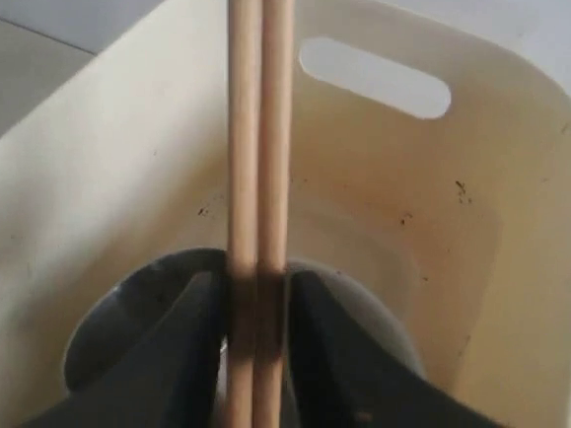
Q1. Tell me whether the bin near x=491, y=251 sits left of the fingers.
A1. No.

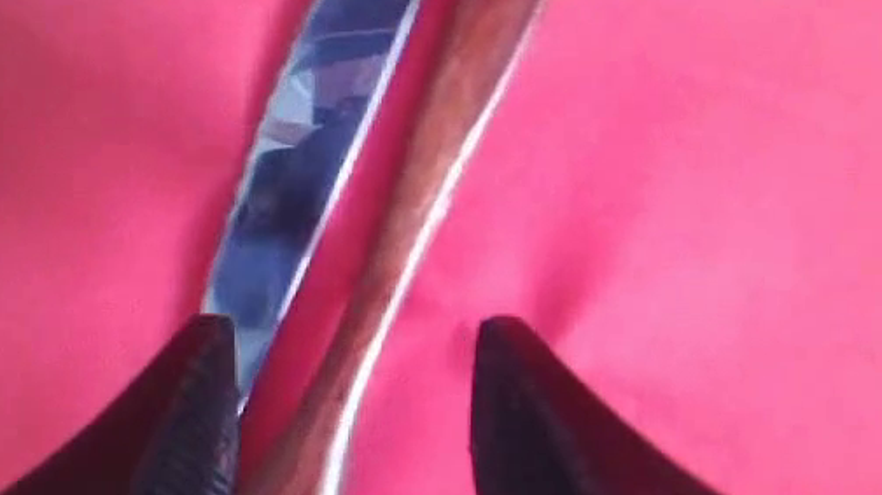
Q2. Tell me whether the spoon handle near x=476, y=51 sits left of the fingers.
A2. No.

